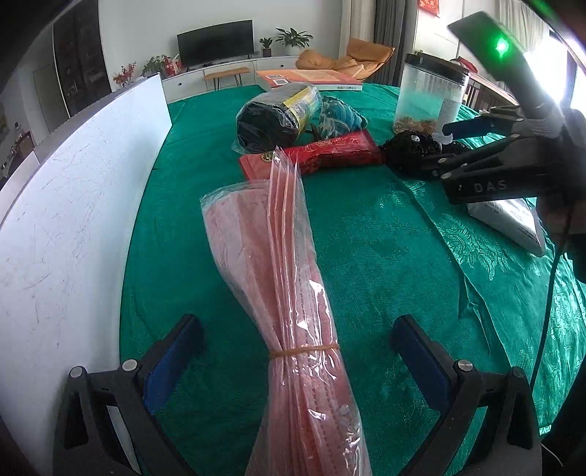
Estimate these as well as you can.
sensor-to-spot at (355, 270) distance - 130 millimeters
sensor-to-spot at (382, 141) distance - 233 millimeters
sensor-to-spot at (391, 316) distance - 112 millimeters
sensor-to-spot at (112, 314) distance - 99 millimeters
sensor-to-spot at (123, 346) distance - 96 millimeters
sensor-to-spot at (308, 333) distance - 83 millimeters
est. distance the spot at (123, 346) to the spot at (391, 316) - 156 millimeters
